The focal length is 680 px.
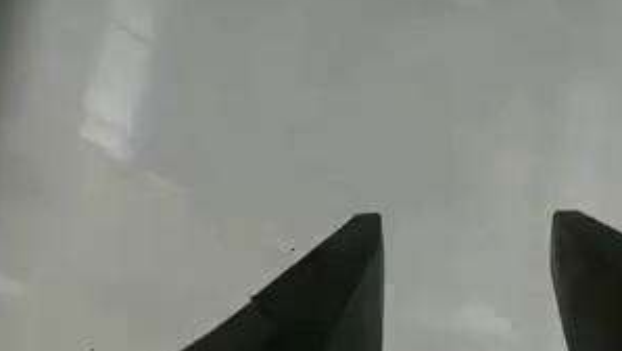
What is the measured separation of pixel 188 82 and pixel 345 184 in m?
0.117

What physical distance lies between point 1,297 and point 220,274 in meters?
0.149

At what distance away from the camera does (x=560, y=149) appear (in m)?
0.270

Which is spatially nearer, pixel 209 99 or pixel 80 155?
pixel 209 99

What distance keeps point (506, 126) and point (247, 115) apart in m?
0.136

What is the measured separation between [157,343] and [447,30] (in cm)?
20.7

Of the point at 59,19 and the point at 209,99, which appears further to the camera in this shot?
the point at 59,19

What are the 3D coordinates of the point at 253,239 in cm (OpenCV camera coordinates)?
(-2.6, 3.0, 33.6)

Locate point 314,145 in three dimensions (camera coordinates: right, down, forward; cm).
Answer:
(0.2, -1.5, 33.0)

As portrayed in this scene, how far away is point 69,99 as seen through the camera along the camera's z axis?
1.387 ft

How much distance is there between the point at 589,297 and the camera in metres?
0.084

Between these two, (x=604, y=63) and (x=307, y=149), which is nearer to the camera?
(x=604, y=63)

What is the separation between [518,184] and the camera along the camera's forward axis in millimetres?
275

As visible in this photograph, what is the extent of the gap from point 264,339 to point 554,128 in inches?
9.20

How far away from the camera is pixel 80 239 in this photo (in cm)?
39.1

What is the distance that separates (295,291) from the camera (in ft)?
0.254

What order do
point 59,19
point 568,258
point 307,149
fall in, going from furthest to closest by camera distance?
point 59,19
point 307,149
point 568,258

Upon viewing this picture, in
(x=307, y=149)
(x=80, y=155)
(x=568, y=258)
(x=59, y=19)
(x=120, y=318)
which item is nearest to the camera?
(x=568, y=258)

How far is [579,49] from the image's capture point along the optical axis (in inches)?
10.80

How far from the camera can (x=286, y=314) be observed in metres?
0.072

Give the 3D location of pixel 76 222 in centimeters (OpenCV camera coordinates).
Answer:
(-12.8, 2.5, 39.6)

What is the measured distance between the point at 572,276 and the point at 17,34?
1.474 feet

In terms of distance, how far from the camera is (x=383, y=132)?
313 mm
